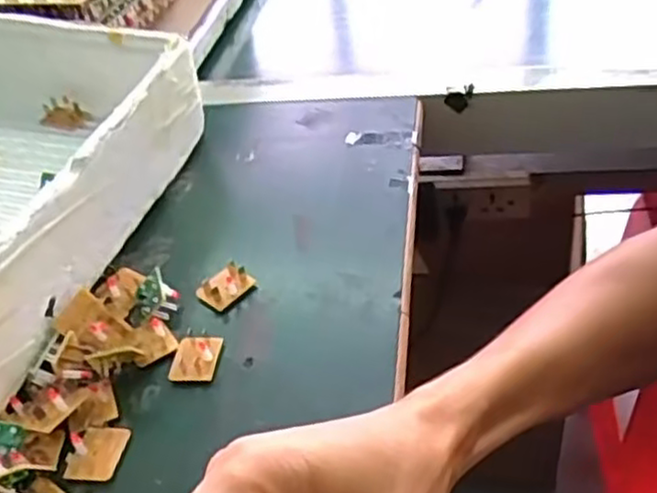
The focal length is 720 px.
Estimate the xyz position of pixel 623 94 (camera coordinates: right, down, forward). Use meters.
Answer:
(0.238, -0.123, 0.562)

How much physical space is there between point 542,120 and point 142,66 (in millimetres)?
308

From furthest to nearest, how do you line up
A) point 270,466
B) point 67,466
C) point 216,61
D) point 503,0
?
1. point 503,0
2. point 216,61
3. point 67,466
4. point 270,466

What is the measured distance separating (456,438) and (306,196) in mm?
270

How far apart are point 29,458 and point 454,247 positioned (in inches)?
24.35

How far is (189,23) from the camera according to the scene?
68.3 cm

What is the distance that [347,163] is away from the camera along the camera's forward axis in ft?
1.746

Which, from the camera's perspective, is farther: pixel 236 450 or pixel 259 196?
pixel 259 196

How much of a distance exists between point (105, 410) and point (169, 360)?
4.4 centimetres

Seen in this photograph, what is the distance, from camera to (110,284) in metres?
0.460

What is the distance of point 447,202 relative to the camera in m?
0.878

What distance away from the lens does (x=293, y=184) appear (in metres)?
0.521

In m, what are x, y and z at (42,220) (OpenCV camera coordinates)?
(-0.148, -0.012, 0.406)

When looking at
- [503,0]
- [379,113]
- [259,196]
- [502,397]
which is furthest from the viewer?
[503,0]

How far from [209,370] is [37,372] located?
92mm

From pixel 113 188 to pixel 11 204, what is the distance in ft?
0.290

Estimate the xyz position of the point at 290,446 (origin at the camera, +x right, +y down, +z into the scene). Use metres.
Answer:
(-0.012, 0.067, 0.237)

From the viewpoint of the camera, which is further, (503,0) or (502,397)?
(503,0)

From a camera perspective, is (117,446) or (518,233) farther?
(518,233)

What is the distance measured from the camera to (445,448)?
0.873 ft

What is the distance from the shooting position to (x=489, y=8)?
1112mm

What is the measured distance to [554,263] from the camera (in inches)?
35.76

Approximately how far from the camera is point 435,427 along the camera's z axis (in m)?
0.273
